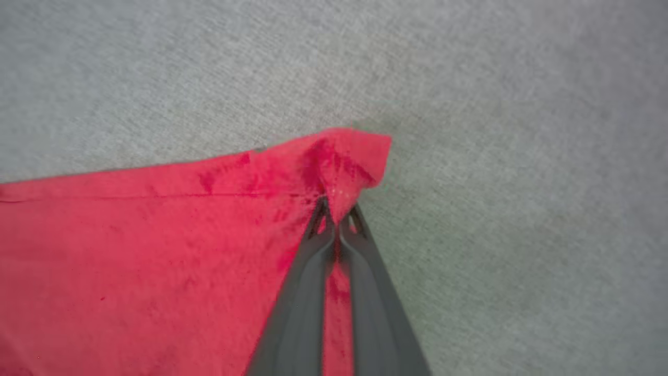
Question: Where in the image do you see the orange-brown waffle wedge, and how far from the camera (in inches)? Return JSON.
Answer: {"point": null, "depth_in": null}

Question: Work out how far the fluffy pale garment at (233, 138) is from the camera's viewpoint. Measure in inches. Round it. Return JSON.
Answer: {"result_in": null}

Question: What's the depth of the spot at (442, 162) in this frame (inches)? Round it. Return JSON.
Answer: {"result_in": 5}

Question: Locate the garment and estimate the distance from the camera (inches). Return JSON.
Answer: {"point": [157, 251], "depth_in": 5}

